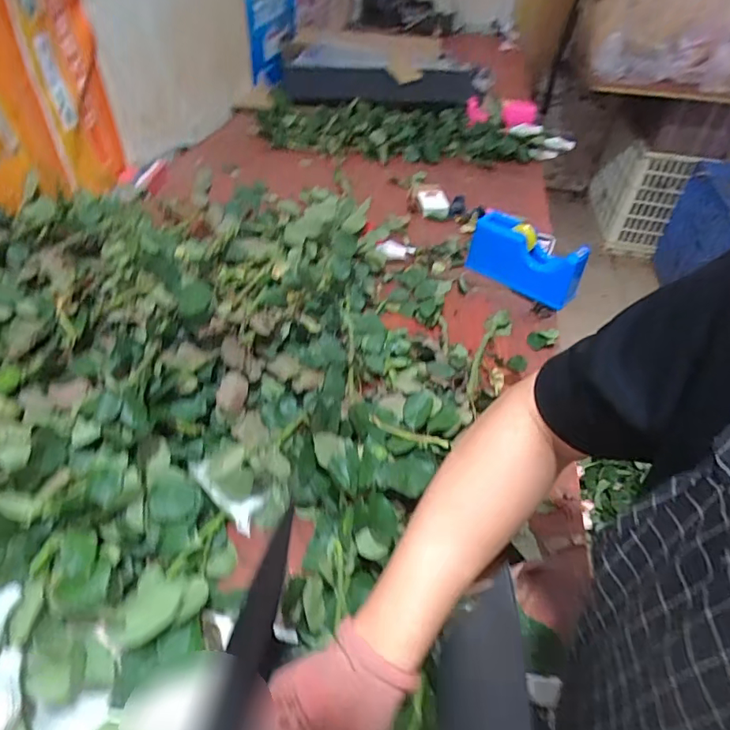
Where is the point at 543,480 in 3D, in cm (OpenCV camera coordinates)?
(12.7, 8.2, 35.8)

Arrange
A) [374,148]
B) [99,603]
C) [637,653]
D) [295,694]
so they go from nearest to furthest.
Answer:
[637,653]
[295,694]
[99,603]
[374,148]

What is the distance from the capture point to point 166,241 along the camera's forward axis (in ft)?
2.528

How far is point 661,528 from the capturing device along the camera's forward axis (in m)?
0.247

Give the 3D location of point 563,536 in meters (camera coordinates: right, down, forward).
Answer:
(0.222, 0.192, 0.564)

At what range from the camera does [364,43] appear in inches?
96.00

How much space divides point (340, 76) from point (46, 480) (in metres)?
1.972

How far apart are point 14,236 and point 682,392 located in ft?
3.235

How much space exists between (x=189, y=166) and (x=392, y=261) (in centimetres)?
73.7

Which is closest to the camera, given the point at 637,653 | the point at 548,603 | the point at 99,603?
the point at 637,653

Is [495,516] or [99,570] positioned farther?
[99,570]

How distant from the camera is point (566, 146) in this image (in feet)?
5.214

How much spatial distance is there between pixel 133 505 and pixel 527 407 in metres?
0.380

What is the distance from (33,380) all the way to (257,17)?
2142 millimetres

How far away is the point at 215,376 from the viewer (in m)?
0.635

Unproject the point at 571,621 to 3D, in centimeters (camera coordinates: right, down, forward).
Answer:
(20.4, 25.3, 49.7)

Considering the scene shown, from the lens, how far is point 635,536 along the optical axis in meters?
0.267

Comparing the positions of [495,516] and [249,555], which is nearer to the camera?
[495,516]

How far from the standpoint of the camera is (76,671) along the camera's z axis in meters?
0.405

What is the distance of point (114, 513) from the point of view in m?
0.476

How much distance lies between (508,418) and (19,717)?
0.420 metres

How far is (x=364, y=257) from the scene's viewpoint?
37.88 inches
